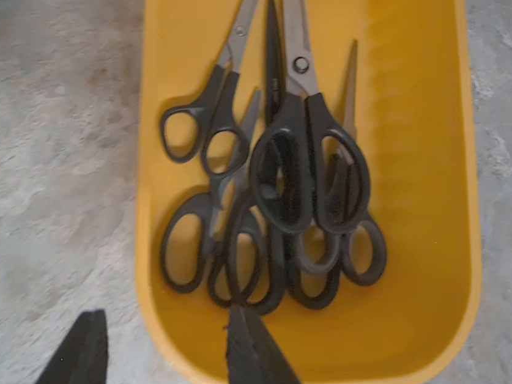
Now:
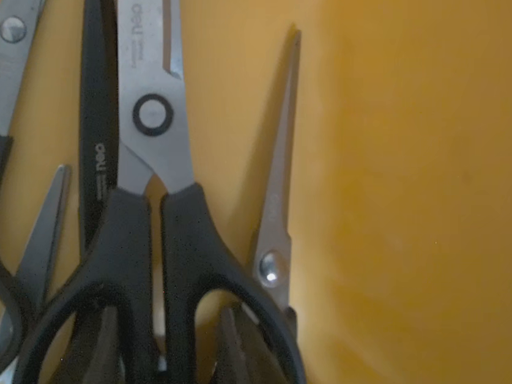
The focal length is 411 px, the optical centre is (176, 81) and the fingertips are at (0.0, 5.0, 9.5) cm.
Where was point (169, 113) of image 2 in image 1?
[308, 64]
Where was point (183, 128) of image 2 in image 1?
[313, 71]
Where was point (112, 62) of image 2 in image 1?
[281, 45]
